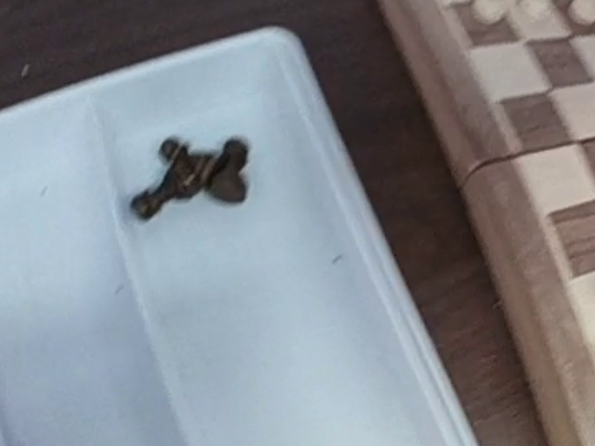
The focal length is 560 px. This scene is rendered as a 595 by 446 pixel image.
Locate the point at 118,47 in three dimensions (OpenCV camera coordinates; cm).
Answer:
(-9.3, -8.8, 26.6)

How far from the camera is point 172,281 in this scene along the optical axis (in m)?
0.220

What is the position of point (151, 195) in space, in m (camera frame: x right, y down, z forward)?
(-0.060, -0.011, 0.222)

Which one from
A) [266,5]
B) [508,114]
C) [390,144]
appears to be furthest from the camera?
[266,5]

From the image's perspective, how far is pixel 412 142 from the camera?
0.251 metres

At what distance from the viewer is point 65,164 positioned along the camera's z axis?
236 mm

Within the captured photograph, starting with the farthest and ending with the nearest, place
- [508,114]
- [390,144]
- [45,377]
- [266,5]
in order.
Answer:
[266,5], [390,144], [508,114], [45,377]

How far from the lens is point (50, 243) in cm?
22.3

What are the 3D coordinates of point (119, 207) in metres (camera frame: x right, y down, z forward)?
(-0.069, -0.006, 0.208)

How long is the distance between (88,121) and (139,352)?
3.83 inches

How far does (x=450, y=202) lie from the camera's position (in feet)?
0.792

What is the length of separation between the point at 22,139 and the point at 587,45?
0.273 meters

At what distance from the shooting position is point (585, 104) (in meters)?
0.234

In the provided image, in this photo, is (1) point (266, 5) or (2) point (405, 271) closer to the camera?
(2) point (405, 271)

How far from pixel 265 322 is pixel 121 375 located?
61 mm

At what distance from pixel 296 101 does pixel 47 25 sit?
15.8 centimetres

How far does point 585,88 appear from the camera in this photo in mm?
238

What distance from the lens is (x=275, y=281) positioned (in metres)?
0.222

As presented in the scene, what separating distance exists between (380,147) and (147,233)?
0.110m

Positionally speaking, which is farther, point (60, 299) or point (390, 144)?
point (390, 144)

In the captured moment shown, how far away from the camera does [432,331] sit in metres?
0.220

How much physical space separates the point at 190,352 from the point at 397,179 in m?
0.116

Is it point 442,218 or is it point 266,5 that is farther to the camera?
point 266,5
